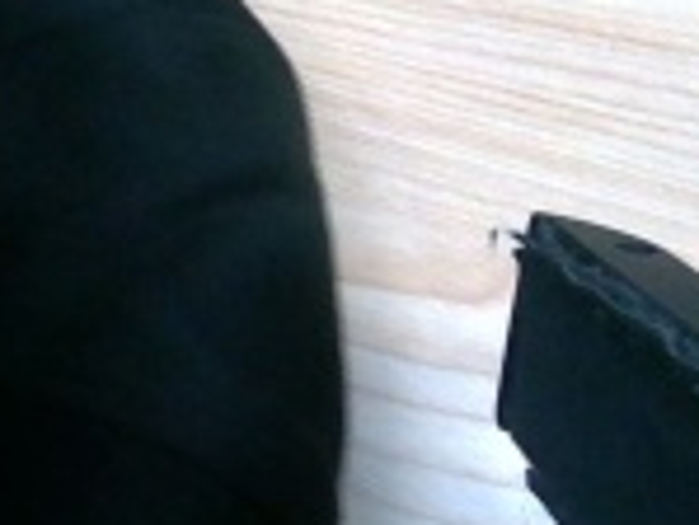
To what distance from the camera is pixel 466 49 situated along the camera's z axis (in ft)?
0.800

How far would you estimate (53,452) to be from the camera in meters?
0.146

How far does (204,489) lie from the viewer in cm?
14.7

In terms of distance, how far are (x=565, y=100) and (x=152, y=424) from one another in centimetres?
13.2

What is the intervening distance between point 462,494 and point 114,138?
0.288 ft

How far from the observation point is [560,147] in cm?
23.4

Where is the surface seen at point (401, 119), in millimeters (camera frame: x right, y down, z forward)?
(10, -31, 231)

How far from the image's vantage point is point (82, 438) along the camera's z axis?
14.7 centimetres

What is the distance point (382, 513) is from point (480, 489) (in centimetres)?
1.9

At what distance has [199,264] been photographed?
16.3 centimetres

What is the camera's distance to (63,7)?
181 mm

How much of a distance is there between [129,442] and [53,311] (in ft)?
0.083

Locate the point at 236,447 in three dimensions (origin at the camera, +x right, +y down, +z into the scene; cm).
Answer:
(-1.7, 2.7, 15.0)

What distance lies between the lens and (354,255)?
21.1cm

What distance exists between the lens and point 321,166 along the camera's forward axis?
0.724 ft

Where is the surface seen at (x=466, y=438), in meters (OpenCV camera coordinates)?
(0.020, 0.032, 0.196)
